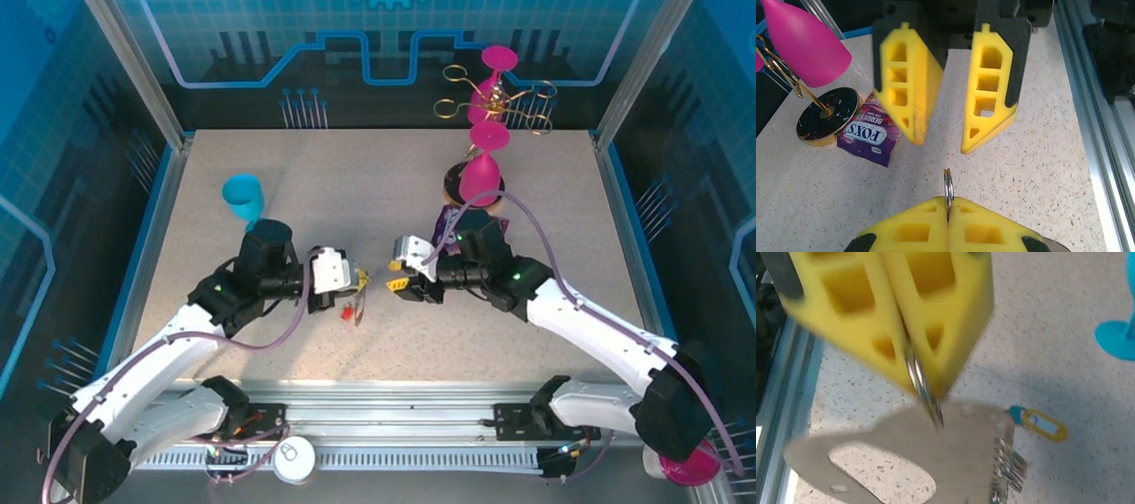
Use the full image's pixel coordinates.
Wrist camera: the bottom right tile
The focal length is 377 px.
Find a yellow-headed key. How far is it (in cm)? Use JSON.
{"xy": [1039, 423], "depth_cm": 38.3}
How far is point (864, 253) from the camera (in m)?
0.09
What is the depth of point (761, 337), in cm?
37.8
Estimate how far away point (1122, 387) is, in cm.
43.0
